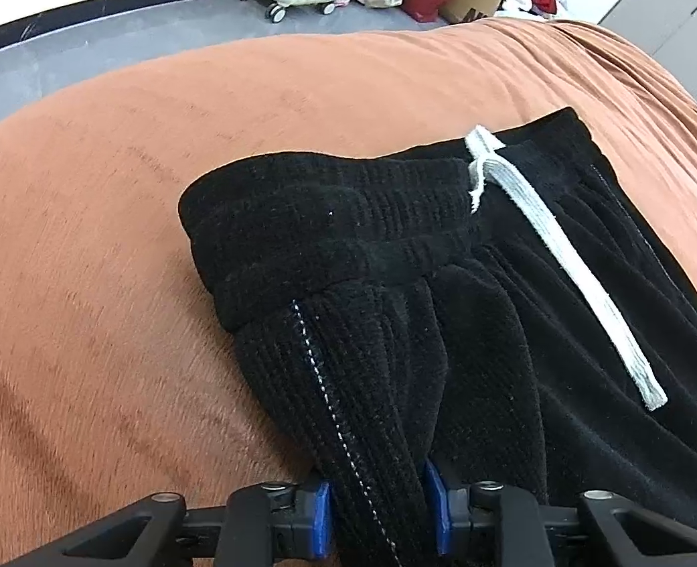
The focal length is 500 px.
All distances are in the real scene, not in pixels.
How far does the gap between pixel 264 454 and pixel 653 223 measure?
0.417m

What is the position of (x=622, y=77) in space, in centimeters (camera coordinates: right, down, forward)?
(45.5, -36.8, 70.8)

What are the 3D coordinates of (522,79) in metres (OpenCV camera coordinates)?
(0.166, -0.206, 0.443)

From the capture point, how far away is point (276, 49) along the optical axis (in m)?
0.302

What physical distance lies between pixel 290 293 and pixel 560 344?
0.141 meters

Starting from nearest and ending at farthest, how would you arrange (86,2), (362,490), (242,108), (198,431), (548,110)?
(362,490) → (198,431) → (242,108) → (548,110) → (86,2)

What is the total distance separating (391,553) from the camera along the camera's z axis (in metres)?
0.111

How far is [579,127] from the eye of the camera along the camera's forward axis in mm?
346

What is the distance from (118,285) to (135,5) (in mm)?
1425

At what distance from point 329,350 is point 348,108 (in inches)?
7.55

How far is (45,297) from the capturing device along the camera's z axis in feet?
0.472

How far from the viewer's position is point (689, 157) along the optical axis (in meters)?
0.663

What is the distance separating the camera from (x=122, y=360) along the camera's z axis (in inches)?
5.66

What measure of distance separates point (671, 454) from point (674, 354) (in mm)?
107

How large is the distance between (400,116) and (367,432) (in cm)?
22.8

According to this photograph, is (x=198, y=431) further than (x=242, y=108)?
No

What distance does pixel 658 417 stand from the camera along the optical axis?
9.30 inches

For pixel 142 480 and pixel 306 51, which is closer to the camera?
pixel 142 480

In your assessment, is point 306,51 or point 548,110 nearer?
point 306,51

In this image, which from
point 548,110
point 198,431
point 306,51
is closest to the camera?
point 198,431

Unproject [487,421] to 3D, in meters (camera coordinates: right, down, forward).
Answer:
(0.046, 0.045, 0.154)

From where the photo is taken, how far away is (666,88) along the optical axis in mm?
806

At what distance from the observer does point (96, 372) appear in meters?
0.138
